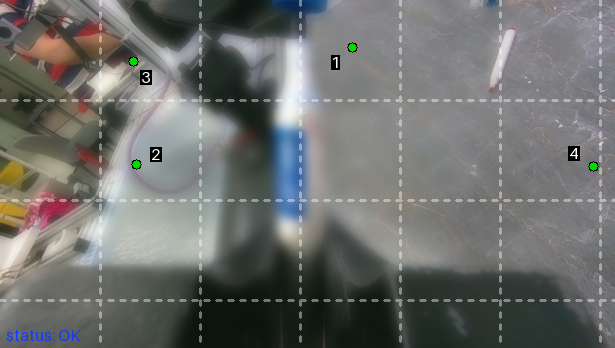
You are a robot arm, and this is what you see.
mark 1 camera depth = 50.2 centimetres
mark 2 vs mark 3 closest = mark 2
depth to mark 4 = 23.8 centimetres
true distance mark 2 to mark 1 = 57.0 centimetres
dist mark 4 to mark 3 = 145.5 centimetres
